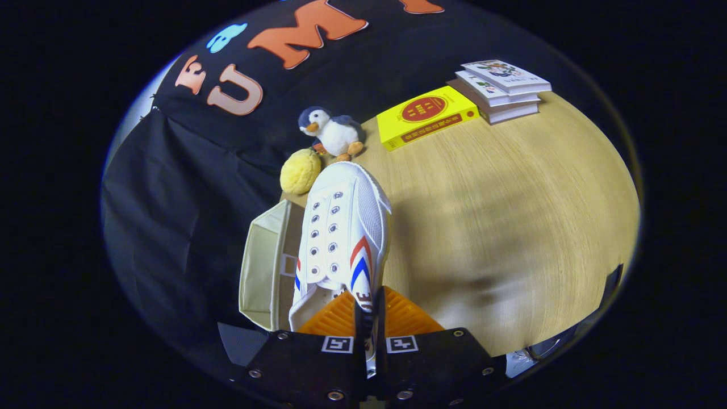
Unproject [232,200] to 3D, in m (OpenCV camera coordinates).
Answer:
(-0.825, -0.077, 0.899)

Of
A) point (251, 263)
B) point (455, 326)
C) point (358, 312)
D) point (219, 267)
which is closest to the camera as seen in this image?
point (358, 312)

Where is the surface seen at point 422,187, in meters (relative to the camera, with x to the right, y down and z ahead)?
(0.105, -0.057, 0.357)

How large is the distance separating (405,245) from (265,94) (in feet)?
2.809

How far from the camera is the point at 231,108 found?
58.7 cm

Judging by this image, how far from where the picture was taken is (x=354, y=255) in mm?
125

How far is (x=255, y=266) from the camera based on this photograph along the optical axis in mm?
380

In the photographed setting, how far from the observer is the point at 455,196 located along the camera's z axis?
30.5 centimetres

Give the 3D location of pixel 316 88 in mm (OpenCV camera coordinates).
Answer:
(-209, -548, 546)

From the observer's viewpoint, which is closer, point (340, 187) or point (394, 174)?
point (340, 187)

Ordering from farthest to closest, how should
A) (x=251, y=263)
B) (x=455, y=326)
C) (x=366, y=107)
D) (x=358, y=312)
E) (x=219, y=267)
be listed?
(x=219, y=267)
(x=366, y=107)
(x=251, y=263)
(x=455, y=326)
(x=358, y=312)

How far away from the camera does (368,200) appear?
146 mm

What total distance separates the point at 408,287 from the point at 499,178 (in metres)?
0.268

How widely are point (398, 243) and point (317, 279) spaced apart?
22.3cm

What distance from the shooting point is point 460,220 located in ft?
0.928

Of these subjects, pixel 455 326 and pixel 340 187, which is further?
pixel 455 326

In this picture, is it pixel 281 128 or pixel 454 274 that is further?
pixel 281 128

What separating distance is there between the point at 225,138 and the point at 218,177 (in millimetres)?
274

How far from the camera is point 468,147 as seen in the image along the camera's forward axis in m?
0.328

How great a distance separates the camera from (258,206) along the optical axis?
1001mm

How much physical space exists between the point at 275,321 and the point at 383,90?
2.646ft

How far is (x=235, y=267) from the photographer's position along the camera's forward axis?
851 millimetres

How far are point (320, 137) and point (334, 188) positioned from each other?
438 mm
